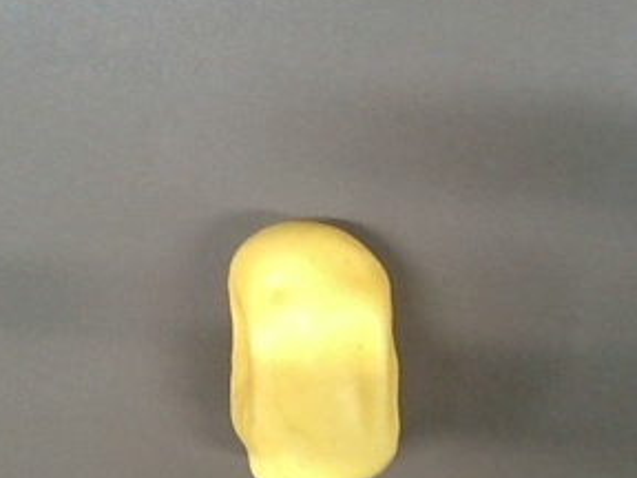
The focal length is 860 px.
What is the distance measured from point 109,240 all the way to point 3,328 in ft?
0.175

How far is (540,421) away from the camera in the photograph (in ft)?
1.008

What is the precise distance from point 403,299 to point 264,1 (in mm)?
111

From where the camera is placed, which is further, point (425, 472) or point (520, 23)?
point (425, 472)

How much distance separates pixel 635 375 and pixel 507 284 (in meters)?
0.057

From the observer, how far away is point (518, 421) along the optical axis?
308 mm

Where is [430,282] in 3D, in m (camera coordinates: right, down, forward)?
(0.038, 0.015, 0.297)

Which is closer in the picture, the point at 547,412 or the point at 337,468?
the point at 337,468

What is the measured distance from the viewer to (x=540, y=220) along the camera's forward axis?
0.290m

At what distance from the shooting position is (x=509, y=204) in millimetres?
289

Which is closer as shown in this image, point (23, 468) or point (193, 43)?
point (193, 43)

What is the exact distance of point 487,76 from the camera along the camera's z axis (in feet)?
0.917

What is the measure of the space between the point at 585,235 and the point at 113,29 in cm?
17.2

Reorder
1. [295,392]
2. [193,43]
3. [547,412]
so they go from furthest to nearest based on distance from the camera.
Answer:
1. [547,412]
2. [193,43]
3. [295,392]

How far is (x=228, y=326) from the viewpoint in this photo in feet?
0.998

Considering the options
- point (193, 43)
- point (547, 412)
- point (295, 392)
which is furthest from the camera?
point (547, 412)

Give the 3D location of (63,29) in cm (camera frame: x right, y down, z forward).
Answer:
(-8.5, -6.9, 28.2)

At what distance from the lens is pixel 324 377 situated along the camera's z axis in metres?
0.259

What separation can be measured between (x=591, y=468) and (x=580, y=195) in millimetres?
101

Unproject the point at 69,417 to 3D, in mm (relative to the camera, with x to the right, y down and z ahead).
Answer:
(-92, 66, 316)

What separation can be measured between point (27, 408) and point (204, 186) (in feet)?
0.357

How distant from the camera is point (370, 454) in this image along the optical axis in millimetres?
264

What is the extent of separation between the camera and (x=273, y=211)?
29.3cm
